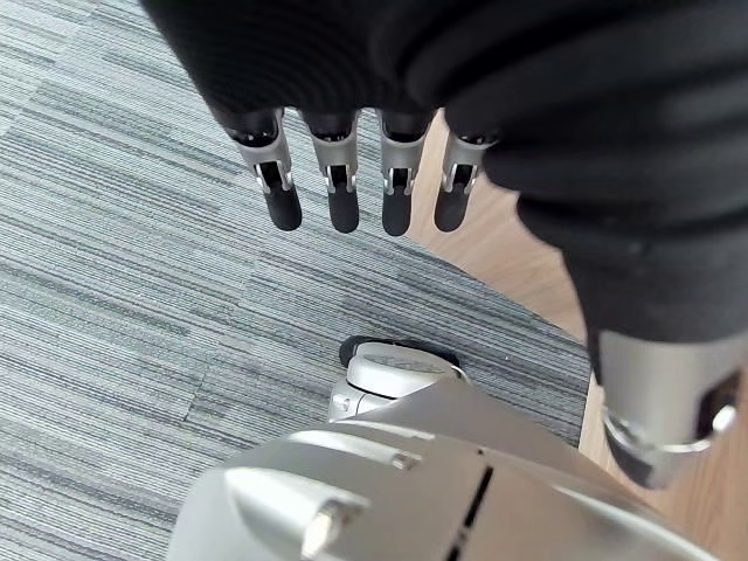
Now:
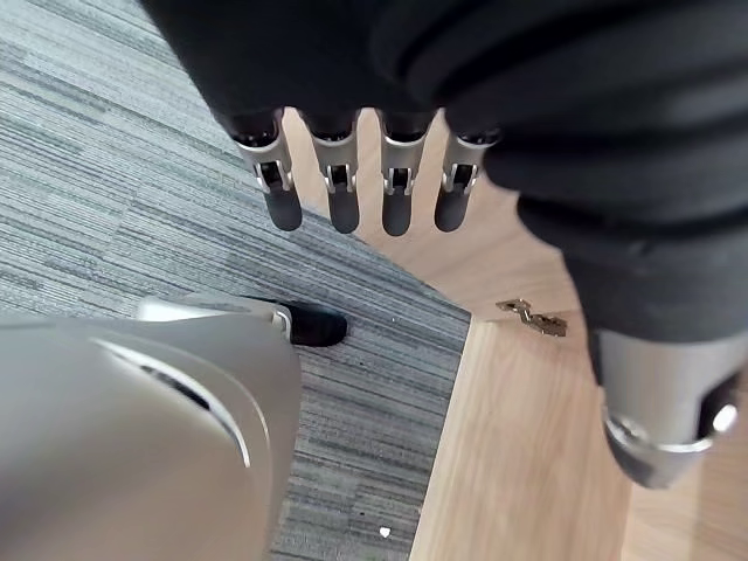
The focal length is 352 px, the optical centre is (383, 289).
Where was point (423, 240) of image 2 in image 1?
[552, 276]
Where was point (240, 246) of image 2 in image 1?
[353, 287]
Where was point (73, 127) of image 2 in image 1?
[211, 190]
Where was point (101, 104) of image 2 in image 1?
[233, 168]
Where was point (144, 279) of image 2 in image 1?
[272, 323]
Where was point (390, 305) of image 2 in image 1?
[502, 342]
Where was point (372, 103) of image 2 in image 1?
on the gripper
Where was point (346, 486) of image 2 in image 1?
hidden
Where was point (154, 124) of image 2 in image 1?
hidden
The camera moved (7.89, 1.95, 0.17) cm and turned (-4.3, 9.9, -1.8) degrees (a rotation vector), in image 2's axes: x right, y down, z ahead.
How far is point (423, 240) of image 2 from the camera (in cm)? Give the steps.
In image 1: (552, 276)
Lens distortion: small
Without the rotation = (552, 276) rotated by (4.3, -9.9, 1.8) degrees = (484, 255)
Shift in x = 484 − 423 = 61 px
Pixels from centre = 484 − 383 = 101 px
Depth = (focal length × move right − pixels from centre × move ahead) ÷ shift = (352 × 7.89 − 101 × 0.17) ÷ 61 = (2777.28 − 17.17) ÷ 61 = 2760.11 ÷ 61 = 45.2 cm
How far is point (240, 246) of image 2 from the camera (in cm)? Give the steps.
In image 1: (353, 287)
Lens distortion: small
Without the rotation = (353, 287) rotated by (4.3, -9.9, 1.8) degrees = (290, 258)
Shift in x = 290 − 240 = 50 px
Pixels from centre = 290 − 383 = -93 px
Depth = (focal length × move right − pixels from centre × move ahead) ÷ shift = (352 × 7.89 − (-93) × 0.17) ÷ 50 = (2777.28 − (-15.81)) ÷ 50 = 2793.09 ÷ 50 = 55.9 cm
